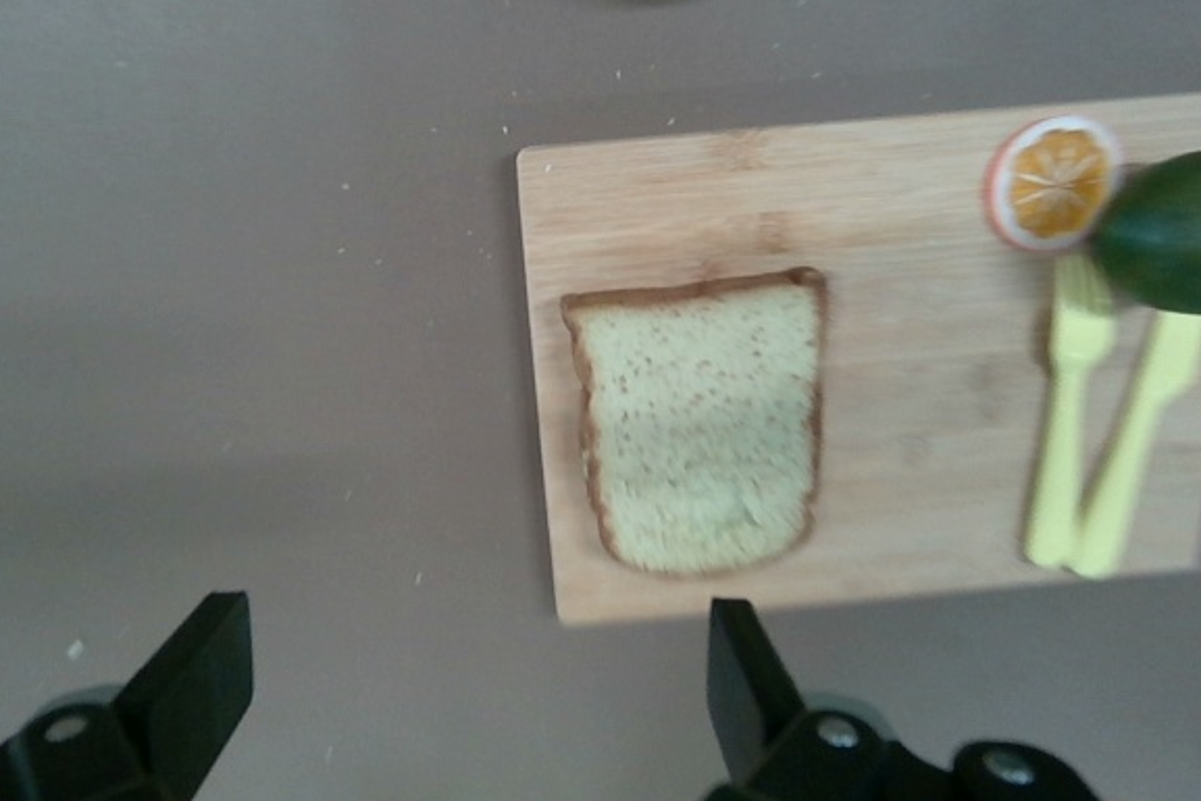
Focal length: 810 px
Q: The cutting board at (x=935, y=379) is the destination. Which way should the plain brown bread slice at (x=698, y=375) be pushed: left or right?
A: right
Q: is the plain brown bread slice at (x=698, y=375) more than 270 millimetres across
Write 1 for yes and 0 for no.
A: 0
